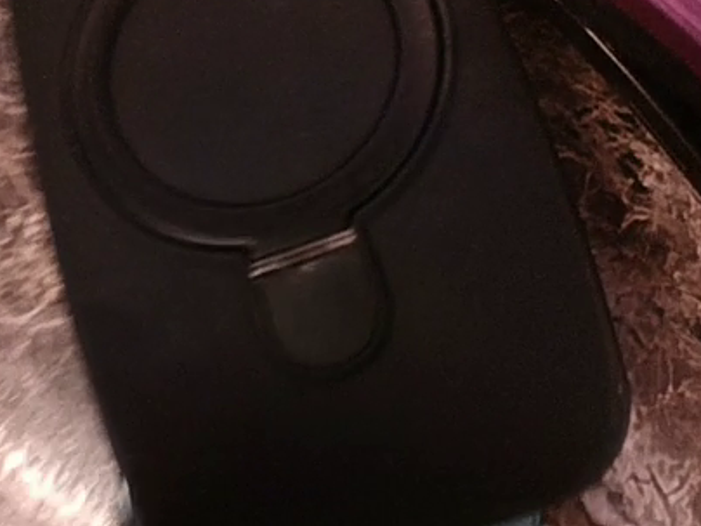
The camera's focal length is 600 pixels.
pixel 281,25 distance from viewpoint: 80 millimeters
distance camera to pixel 320,438: 78 millimeters
pixel 98,346 depth value: 81 millimeters
pixel 358,160 depth from viewpoint: 79 millimeters
